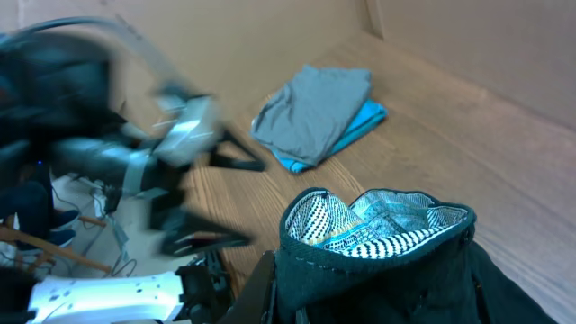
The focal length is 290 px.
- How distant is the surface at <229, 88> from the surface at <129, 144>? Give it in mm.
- 694 mm
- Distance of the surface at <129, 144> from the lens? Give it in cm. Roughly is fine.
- 26 cm
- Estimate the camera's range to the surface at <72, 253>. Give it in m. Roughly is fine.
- 1.88 m
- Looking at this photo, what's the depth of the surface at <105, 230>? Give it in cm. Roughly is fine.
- 218 cm
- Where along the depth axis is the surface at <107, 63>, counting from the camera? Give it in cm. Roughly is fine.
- 22 cm
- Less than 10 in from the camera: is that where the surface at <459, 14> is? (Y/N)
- N
